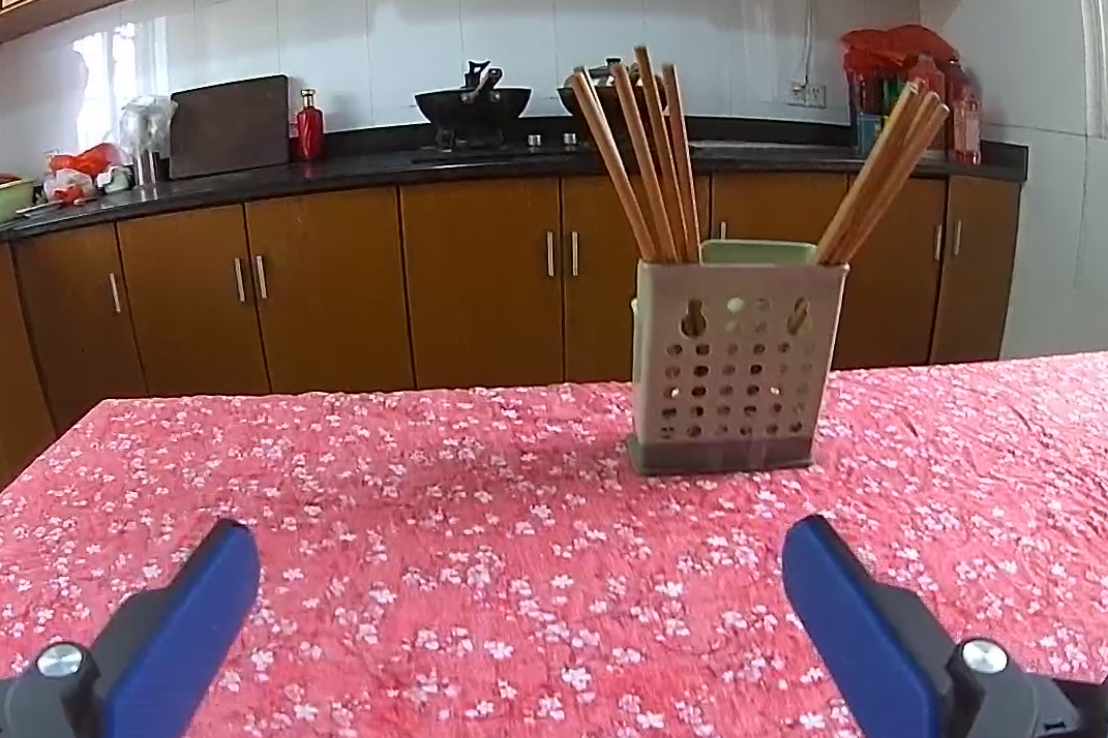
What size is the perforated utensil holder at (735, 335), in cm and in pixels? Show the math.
Physical span ≈ 15.8 cm
Edge pixels: (733, 470), (743, 241)
Span in the image = √((743 − 733)² + (470 − 241)²) = 229 px
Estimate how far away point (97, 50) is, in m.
1.724
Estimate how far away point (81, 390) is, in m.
1.534
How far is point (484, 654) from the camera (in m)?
0.272
